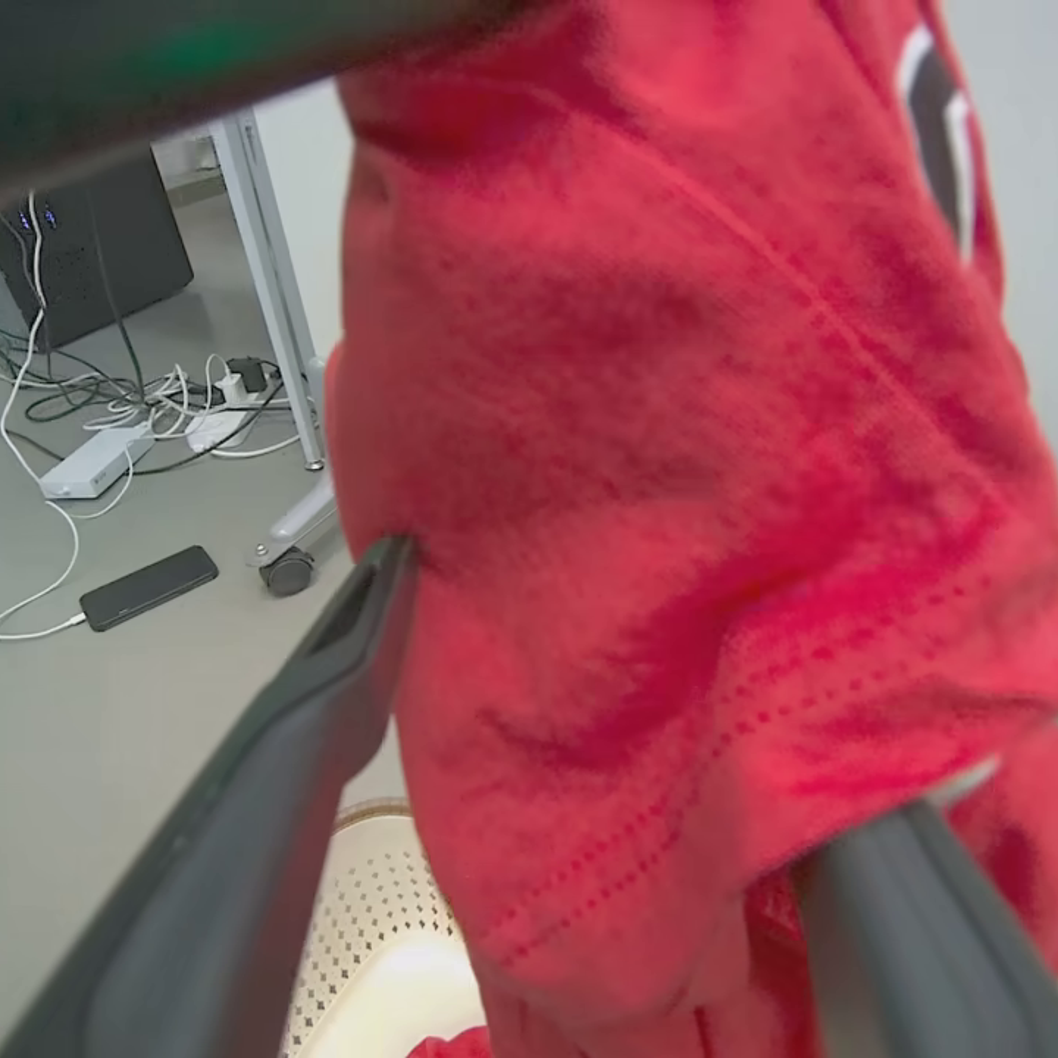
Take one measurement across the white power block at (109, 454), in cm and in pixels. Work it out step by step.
Real span ≈ 20.0 cm
Edges: (55, 499), (145, 426)
Apparent span = sqrt((145 - 55)^2 + (499 - 426)^2) = 116 px
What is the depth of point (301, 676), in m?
0.08
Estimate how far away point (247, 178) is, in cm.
79.1
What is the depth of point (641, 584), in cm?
8.1
